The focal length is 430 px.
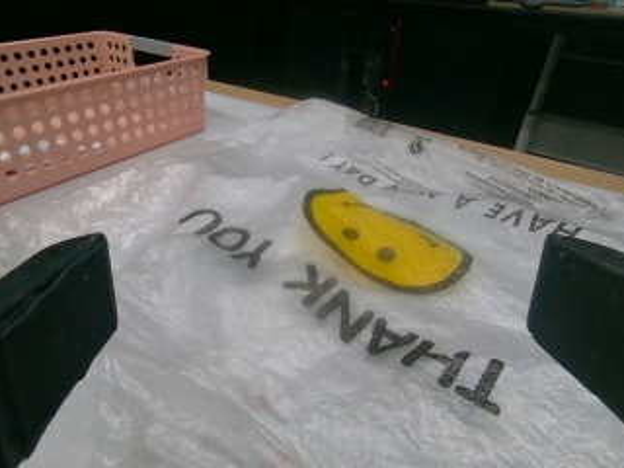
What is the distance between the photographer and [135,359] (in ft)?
0.669

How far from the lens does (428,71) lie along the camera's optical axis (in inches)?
72.96

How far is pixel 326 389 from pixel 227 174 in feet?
0.691

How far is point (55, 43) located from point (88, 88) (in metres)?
0.226

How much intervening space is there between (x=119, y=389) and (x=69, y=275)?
0.144 m

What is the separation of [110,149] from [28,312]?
14.15 inches

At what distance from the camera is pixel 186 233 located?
0.954 ft

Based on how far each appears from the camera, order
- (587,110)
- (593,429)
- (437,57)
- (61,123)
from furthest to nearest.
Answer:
(437,57) > (587,110) > (61,123) > (593,429)

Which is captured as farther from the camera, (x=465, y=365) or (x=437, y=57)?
(x=437, y=57)

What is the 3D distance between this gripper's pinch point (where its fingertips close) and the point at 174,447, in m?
0.115

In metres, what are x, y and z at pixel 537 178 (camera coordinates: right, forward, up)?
(0.178, 0.345, 0.044)

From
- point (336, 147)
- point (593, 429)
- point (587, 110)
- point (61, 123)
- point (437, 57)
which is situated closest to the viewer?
point (593, 429)

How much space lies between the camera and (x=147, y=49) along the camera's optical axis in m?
0.493

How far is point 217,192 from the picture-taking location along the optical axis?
334mm

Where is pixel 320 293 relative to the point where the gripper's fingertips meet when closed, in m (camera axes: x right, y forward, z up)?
(0.003, 0.134, -0.028)

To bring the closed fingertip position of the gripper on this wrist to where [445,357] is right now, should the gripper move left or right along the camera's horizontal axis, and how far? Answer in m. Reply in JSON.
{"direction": "right", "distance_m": 0.065}

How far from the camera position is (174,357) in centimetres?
20.7

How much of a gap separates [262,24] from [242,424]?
4.916 feet

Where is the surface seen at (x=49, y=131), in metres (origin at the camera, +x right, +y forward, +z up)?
(-0.212, 0.328, 0.083)

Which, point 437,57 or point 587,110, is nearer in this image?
point 587,110

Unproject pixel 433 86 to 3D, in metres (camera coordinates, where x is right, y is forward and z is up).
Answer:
(0.521, 1.853, 0.633)

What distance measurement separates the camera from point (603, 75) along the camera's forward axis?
140.0cm

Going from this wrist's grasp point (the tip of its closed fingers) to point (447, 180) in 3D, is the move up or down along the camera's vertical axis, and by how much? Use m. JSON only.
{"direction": "up", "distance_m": 0.050}

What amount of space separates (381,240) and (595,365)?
210 millimetres

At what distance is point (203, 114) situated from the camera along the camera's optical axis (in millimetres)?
456

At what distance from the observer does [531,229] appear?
0.999 feet

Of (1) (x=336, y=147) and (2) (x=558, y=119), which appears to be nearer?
(1) (x=336, y=147)
